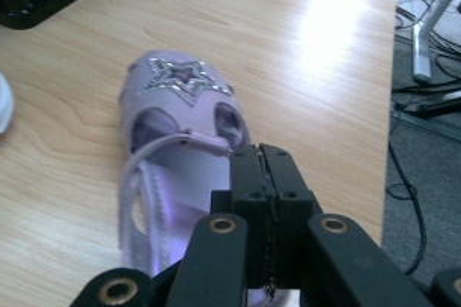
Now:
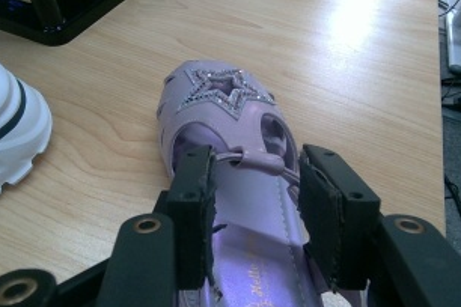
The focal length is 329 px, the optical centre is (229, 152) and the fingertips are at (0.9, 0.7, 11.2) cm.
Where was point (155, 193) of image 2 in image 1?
[115, 176]
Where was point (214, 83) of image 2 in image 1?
[174, 72]
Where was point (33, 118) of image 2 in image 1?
out of view
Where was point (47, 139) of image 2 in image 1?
[7, 120]
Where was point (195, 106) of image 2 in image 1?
[153, 92]
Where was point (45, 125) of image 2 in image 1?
[6, 106]
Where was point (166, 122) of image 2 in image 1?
[126, 107]
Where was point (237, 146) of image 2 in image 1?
[187, 128]
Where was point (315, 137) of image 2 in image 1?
[271, 130]
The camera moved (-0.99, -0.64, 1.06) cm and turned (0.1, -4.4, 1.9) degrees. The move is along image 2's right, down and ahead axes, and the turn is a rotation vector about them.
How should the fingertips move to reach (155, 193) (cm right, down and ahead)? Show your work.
In image 1: (115, 176)
Lens distortion: small
With the camera's turn undone = (115, 176) rotated by (-0.1, 4.4, -1.9) degrees = (143, 179)
Parallax in y = 179 - 193 = -14 px
Pixels from centre = 179 - 152 = 27 px
Depth = (focal length × move down - pixels from centre × move ahead) / parallax = (329 × (-0.64) - 27 × 1.06) / (-14) = (-210.56 - 28.62) / (-14) = -239.18 / (-14) = 17.1 cm
Right of the camera = (x - centre x) × depth / focal length = (155 - 229) × 17.1 / 329 = -3.8 cm
Down from the camera = (y - centre y) × depth / focal length = (193 - 152) × 17.1 / 329 = 2.1 cm
From the fingertips = (right, down, depth) - fingertips = (-3.8, 2.1, 17.1) - (0.9, 0.7, 11.2) = (-4.7, 1.4, 5.9) cm
Between the fingers? no
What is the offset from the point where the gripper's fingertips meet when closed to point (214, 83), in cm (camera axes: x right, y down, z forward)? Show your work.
In image 1: (174, 72)
Lens distortion: small
With the camera's turn undone = (174, 72) rotated by (-0.1, 4.4, -1.9) degrees = (197, 75)
Parallax in x = 197 - 214 = -17 px
Pixels from centre = 197 - 229 = -32 px
Depth = (focal length × move right - pixels from centre × move ahead) / parallax = (329 × (-0.99) - (-32) × 1.06) / (-17) = (-325.71 - (-33.92)) / (-17) = -291.79 / (-17) = 17.2 cm
Right of the camera = (x - centre x) × depth / focal length = (214 - 229) × 17.2 / 329 = -0.8 cm
Down from the camera = (y - centre y) × depth / focal length = (83 - 152) × 17.2 / 329 = -3.6 cm
From the fingertips = (right, down, depth) - fingertips = (-0.8, -3.6, 17.2) - (0.9, 0.7, 11.2) = (-1.7, -4.3, 6.0) cm
Between the fingers? no
